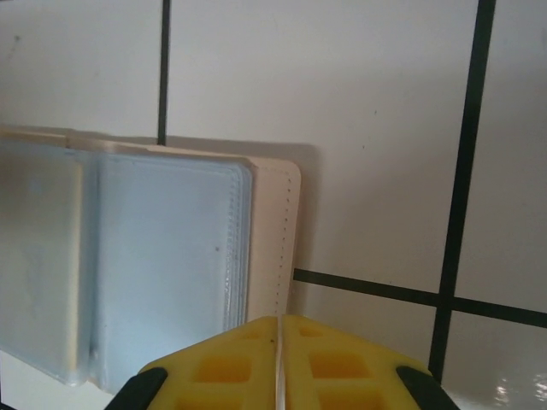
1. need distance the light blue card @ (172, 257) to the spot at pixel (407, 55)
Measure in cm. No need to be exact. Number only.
10
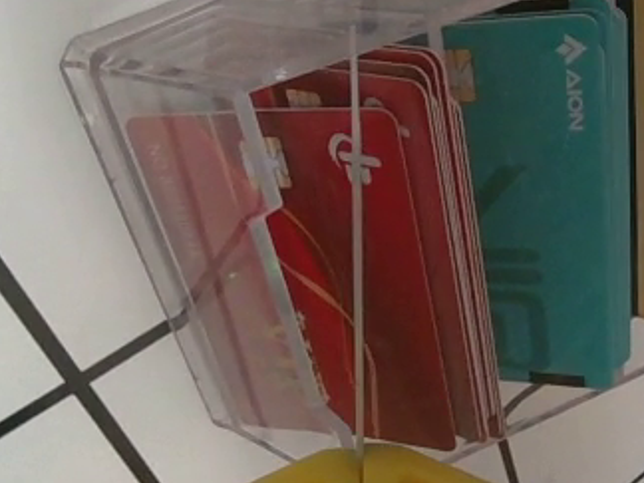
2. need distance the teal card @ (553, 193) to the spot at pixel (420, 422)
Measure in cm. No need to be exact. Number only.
6
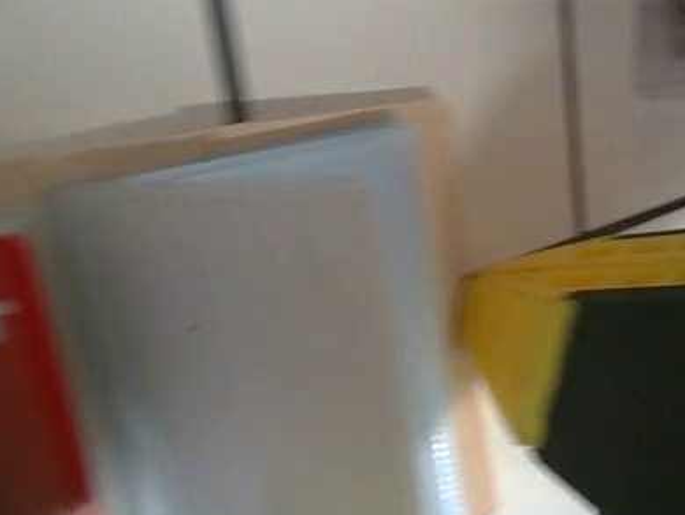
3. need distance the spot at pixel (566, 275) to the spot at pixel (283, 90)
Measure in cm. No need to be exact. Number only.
7
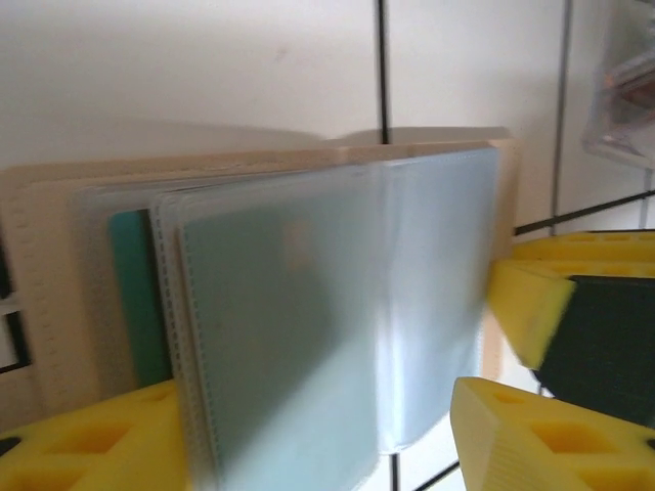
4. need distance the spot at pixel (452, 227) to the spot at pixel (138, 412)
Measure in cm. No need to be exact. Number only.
11
